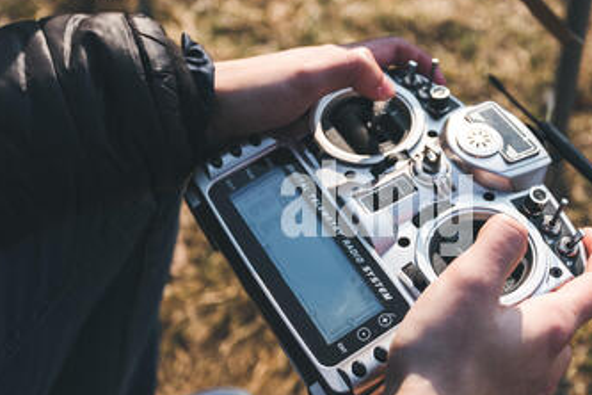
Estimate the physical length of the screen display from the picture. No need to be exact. Approximately 109 millimetres.
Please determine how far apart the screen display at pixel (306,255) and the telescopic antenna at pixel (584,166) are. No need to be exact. Approximately 192 millimetres.
